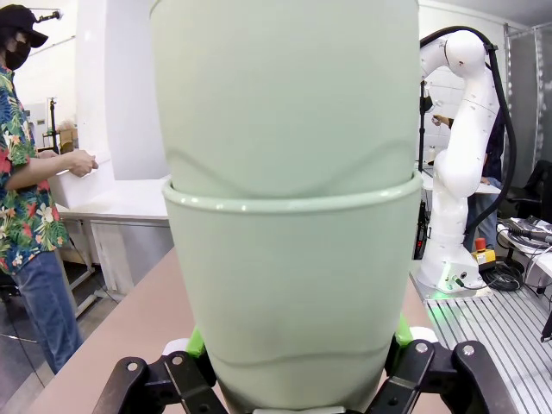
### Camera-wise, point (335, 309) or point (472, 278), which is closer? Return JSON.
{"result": "point (335, 309)"}

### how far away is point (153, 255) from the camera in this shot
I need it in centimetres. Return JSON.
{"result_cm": 237.2}

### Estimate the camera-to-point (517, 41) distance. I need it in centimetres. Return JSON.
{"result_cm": 271.9}

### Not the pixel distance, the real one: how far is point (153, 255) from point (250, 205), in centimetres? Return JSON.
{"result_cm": 253.1}

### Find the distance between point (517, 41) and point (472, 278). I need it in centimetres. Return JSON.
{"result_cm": 396.6}

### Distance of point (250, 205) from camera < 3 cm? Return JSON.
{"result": false}

